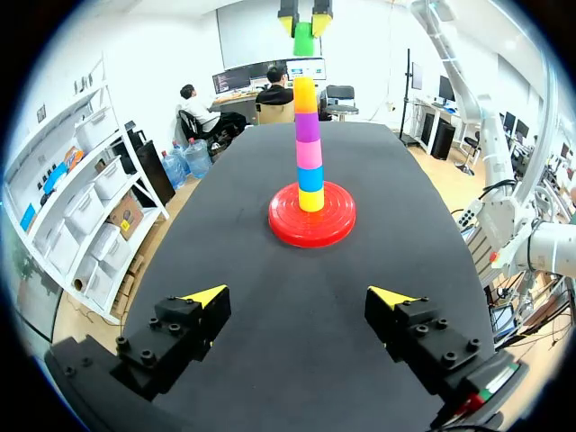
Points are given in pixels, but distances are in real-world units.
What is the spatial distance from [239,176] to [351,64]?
111.54 inches

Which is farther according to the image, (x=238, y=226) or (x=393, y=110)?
(x=393, y=110)

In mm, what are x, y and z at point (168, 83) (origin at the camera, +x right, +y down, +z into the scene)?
(-1596, -1703, 1476)

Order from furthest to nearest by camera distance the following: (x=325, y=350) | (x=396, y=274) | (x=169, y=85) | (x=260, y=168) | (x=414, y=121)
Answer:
(x=414, y=121) > (x=169, y=85) > (x=260, y=168) > (x=396, y=274) > (x=325, y=350)

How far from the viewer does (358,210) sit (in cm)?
37.6

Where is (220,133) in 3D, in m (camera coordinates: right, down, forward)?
(-0.956, -1.074, 2.046)

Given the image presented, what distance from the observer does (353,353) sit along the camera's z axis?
19.3 cm

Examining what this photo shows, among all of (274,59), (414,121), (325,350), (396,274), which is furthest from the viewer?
(274,59)

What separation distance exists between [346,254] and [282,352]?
185 mm

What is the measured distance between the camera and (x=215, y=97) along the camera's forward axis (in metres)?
2.351

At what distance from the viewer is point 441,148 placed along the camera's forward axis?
5.429 ft

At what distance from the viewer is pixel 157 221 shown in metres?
1.462

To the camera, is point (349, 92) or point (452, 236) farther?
point (349, 92)

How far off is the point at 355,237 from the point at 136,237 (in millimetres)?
1614

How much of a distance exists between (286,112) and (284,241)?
5.250 feet

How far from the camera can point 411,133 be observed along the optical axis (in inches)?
83.33

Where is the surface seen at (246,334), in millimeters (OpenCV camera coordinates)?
(-70, 158, 221)

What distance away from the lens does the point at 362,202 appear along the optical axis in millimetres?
393

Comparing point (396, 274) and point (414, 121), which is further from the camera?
point (414, 121)

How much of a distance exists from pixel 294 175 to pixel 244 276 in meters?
0.294

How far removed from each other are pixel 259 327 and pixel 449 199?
176.8cm

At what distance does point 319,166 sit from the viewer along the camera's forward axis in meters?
0.296

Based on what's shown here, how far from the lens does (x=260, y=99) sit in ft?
4.881
